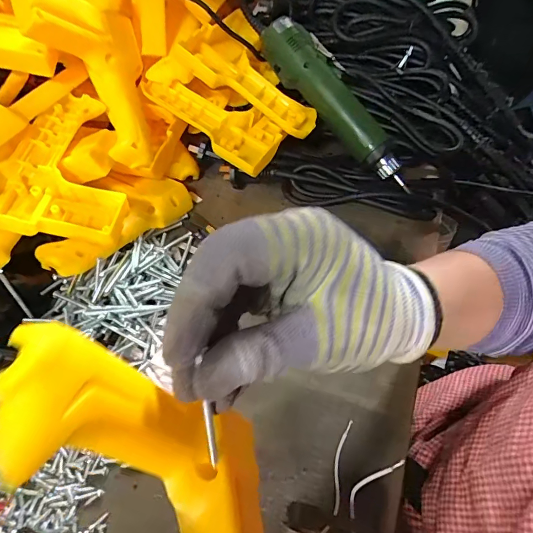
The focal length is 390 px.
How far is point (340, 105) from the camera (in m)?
0.388
